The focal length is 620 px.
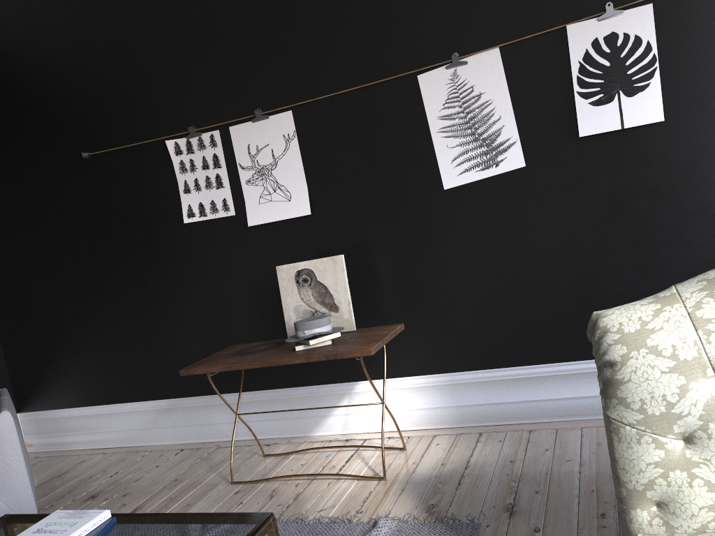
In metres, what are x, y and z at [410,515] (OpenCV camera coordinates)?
(0.23, 1.04, 2.75)

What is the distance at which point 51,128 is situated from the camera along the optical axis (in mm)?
4466

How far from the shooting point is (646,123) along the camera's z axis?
3.12m

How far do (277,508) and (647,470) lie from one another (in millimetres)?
2012

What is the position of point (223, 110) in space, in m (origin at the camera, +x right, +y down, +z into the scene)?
(-0.85, -1.09, 3.96)

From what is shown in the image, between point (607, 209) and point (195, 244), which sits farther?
point (195, 244)

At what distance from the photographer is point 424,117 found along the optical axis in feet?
11.5

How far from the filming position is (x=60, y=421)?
192 inches

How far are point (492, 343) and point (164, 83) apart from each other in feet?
8.82

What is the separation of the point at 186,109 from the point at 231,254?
3.23ft

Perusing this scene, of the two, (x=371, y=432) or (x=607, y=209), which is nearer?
(x=607, y=209)

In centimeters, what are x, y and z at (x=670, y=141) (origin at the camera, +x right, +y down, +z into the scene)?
(157, -70, 311)

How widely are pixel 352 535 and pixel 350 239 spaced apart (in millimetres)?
1758

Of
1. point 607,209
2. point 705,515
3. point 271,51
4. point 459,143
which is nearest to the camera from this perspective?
point 705,515

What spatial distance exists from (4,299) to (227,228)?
7.12 ft

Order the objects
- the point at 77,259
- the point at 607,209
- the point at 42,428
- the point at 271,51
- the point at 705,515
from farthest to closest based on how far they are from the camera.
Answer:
the point at 42,428
the point at 77,259
the point at 271,51
the point at 607,209
the point at 705,515

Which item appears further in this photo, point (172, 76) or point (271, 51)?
point (172, 76)

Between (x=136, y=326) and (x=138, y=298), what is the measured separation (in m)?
0.22

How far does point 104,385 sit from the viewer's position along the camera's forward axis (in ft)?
15.4

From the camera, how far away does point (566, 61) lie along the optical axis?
126 inches

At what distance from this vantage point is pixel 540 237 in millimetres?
3399

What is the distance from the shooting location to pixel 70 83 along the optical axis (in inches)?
171

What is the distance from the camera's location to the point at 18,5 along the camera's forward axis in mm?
4390
